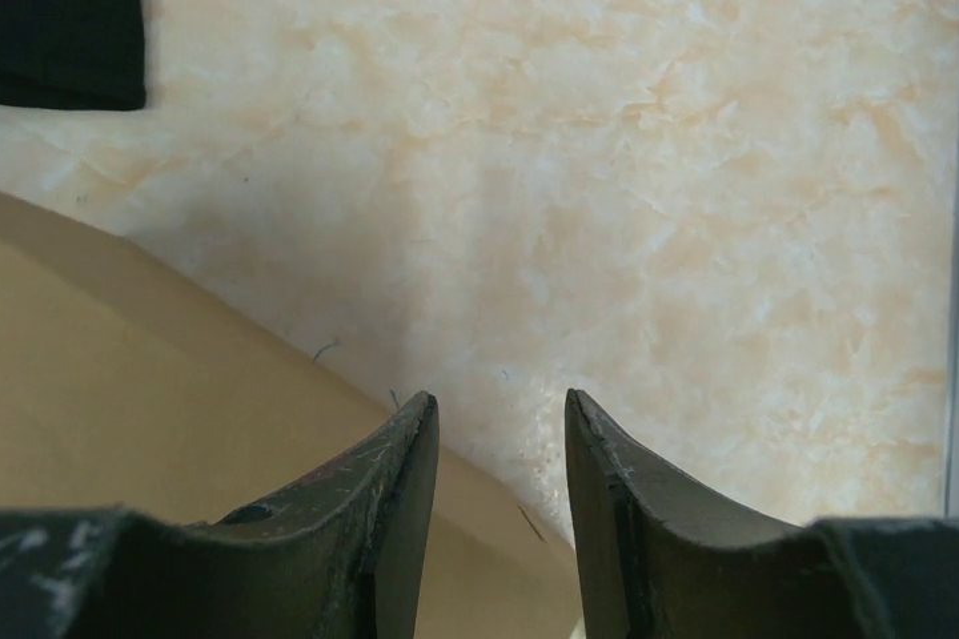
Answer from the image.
Suppose the black cloth @ (x=48, y=53) gets nudged to the left in the picture; would it end up more centred?
[a] no [b] yes
a

Is the pixel column number of the cardboard @ (x=133, y=400) lower than that of the image's centre column?
[a] no [b] yes
b

